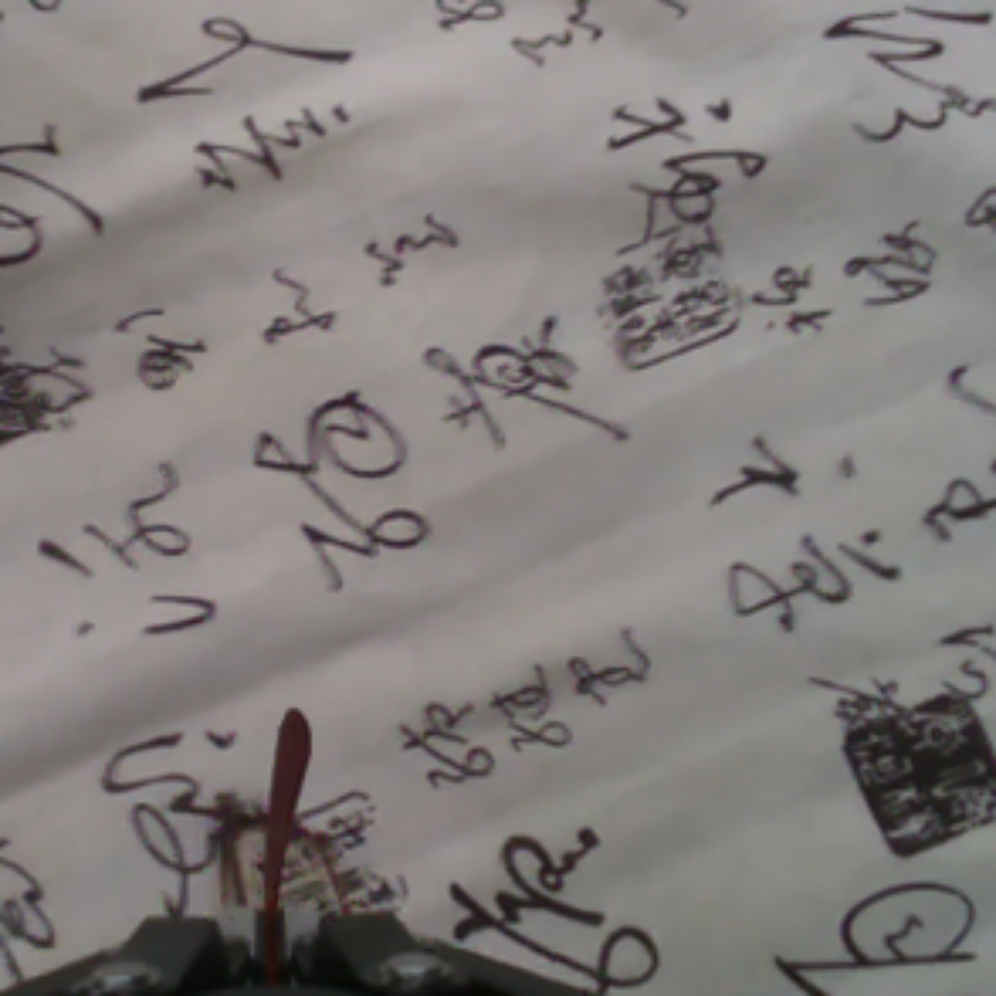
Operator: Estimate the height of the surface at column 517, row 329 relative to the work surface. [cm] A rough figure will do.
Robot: 0
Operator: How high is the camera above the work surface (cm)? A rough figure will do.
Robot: 35
